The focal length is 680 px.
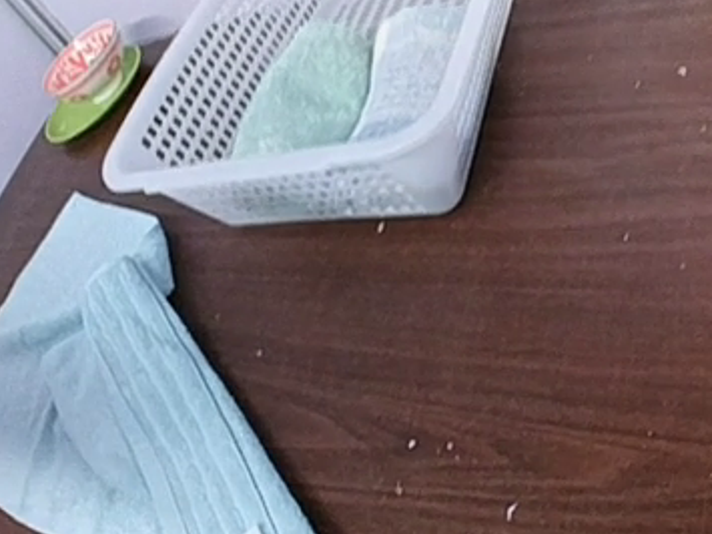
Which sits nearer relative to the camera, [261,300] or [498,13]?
[498,13]

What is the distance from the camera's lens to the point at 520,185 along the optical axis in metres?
0.41

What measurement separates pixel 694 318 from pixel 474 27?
0.630 feet

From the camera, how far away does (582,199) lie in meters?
0.38

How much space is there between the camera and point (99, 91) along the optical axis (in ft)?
2.40

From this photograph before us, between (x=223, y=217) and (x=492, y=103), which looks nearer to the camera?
(x=492, y=103)

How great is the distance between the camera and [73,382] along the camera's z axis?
1.533ft

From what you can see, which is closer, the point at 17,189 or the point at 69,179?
the point at 69,179

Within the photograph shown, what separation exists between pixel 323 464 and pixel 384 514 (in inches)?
1.92

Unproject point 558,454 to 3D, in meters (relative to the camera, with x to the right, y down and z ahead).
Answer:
(0.096, 0.091, 0.308)

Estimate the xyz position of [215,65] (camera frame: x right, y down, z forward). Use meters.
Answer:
(-0.115, -0.159, 0.521)

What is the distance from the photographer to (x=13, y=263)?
0.67m

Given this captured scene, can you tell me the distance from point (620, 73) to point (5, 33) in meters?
0.81

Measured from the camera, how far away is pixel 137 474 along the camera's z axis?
41.3 centimetres

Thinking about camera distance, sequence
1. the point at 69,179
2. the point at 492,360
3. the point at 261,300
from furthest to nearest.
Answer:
1. the point at 69,179
2. the point at 261,300
3. the point at 492,360

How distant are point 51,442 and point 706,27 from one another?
57.0 cm

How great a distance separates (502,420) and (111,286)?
11.60 inches

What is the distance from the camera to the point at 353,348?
0.40 m

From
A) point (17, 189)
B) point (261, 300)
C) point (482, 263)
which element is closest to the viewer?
point (482, 263)

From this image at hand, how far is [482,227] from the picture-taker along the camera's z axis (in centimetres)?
40.2

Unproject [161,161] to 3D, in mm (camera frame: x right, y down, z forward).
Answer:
(-141, -75, 474)

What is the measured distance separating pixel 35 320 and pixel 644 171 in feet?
1.65

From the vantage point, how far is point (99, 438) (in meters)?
0.43
